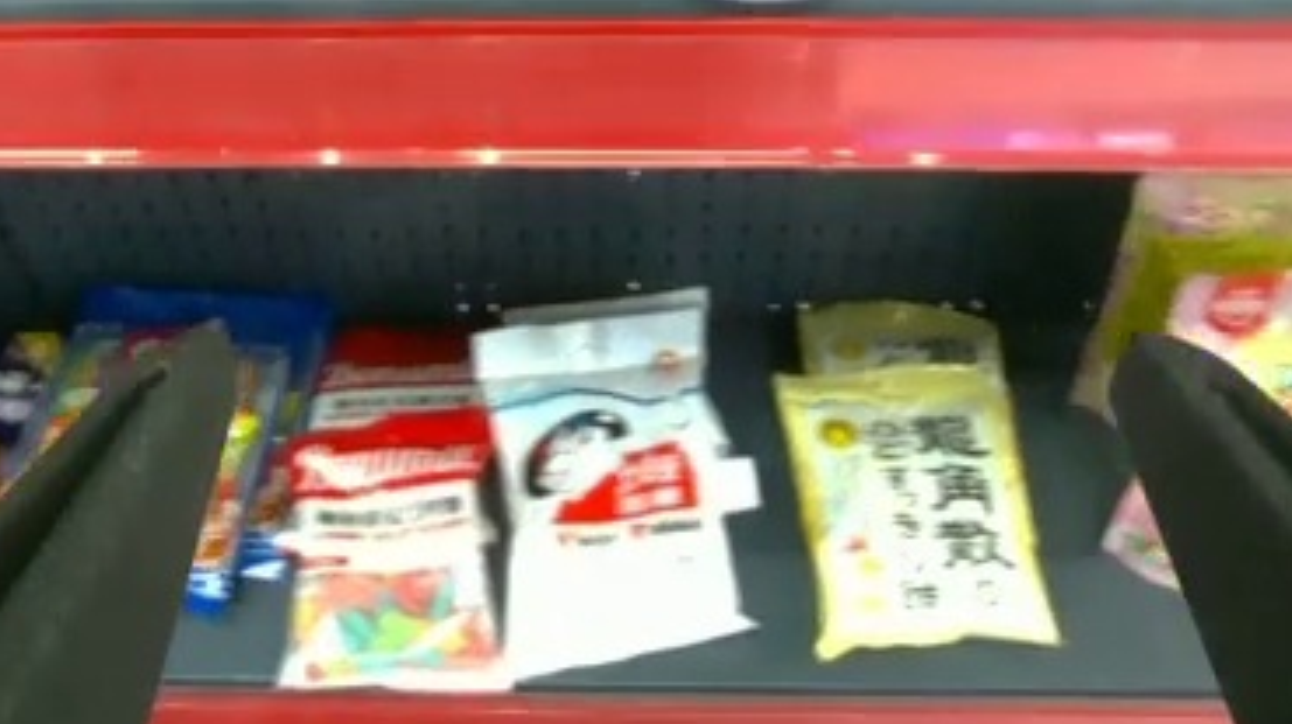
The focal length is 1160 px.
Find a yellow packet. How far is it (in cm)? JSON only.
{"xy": [901, 431], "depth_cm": 70.4}
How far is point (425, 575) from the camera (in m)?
0.65
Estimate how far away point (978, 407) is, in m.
0.72
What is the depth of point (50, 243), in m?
0.78
